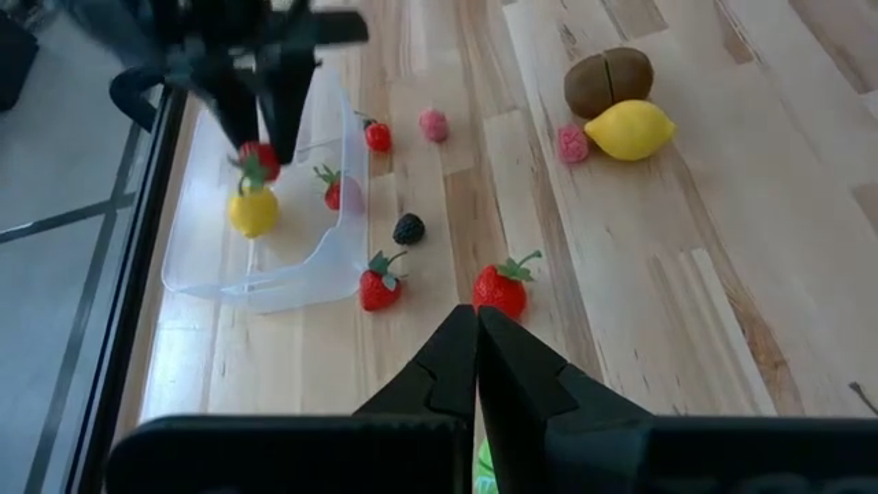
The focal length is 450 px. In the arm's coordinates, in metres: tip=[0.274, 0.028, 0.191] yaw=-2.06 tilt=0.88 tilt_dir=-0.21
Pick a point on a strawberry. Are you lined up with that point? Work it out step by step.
Strawberry: at (498, 290)
Where the gripper would land, going straight down: (558, 422)
Offset right in the image: about -0.027 m
Offset up in the image: about 0.080 m
Image right, in the arm's axes = (cos(yaw), sin(yaw)) = (cos(-2.06), sin(-2.06)) = (-0.470, -0.883)
Image up, in the arm's axes = (-sin(yaw), cos(yaw)) = (0.883, -0.470)
Move = offset right * image right + offset up * image up = -0.027 * (-0.470, -0.883) + 0.080 * (0.883, -0.470) = (0.083, -0.014) m
Goal = tip + move = (0.274, 0.028) + (0.083, -0.014) = (0.357, 0.014) m
Length of the move = sqrt(0.083^2 + (-0.014)^2) = 0.084 m
Lined up (within 0.02 m)? 0.084 >= 0.02, so no
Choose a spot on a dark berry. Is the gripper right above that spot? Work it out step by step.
Dark berry: at (409, 231)
Where the gripper would land, going straight down: (558, 422)
Offset right in the image: about -0.096 m
Offset up in the image: about 0.142 m
Image right, in the arm's axes = (cos(yaw), sin(yaw)) = (cos(-2.06), sin(-2.06)) = (-0.470, -0.883)
Image up, in the arm's axes = (-sin(yaw), cos(yaw)) = (0.883, -0.470)
Move = offset right * image right + offset up * image up = -0.096 * (-0.470, -0.883) + 0.142 * (0.883, -0.470) = (0.171, 0.018) m
Goal = tip + move = (0.274, 0.028) + (0.171, 0.018) = (0.445, 0.046) m
Length of the move = sqrt(0.171^2 + 0.018^2) = 0.172 m
Lined up (within 0.02 m)? 0.172 >= 0.02, so no
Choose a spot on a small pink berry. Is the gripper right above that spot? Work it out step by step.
Small pink berry: at (571, 137)
Where the gripper would land, going straight down: (558, 422)
Offset right in the image: about 0.035 m
Offset up in the image: about 0.202 m
Image right, in the arm's axes = (cos(yaw), sin(yaw)) = (cos(-2.06), sin(-2.06)) = (-0.470, -0.883)
Image up, in the arm's axes = (-sin(yaw), cos(yaw)) = (0.883, -0.470)
Move = offset right * image right + offset up * image up = 0.035 * (-0.470, -0.883) + 0.202 * (0.883, -0.470) = (0.162, -0.126) m
Goal = tip + move = (0.274, 0.028) + (0.162, -0.126) = (0.436, -0.098) m
Length of the move = sqrt(0.162^2 + (-0.126)^2) = 0.205 m
Lined up (within 0.02 m)? 0.205 >= 0.02, so no
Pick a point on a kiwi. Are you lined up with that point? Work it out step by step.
Kiwi: at (608, 80)
Where the gripper would land, going straight down: (558, 422)
Offset right in the image: about 0.067 m
Offset up in the image: about 0.232 m
Image right, in the arm's axes = (cos(yaw), sin(yaw)) = (cos(-2.06), sin(-2.06)) = (-0.470, -0.883)
Image up, in the arm's axes = (-sin(yaw), cos(yaw)) = (0.883, -0.470)
Move = offset right * image right + offset up * image up = 0.067 * (-0.470, -0.883) + 0.232 * (0.883, -0.470) = (0.173, -0.168) m
Goal = tip + move = (0.274, 0.028) + (0.173, -0.168) = (0.447, -0.140) m
Length of the move = sqrt(0.173^2 + (-0.168)^2) = 0.241 m
Lined up (within 0.02 m)? 0.241 >= 0.02, so no
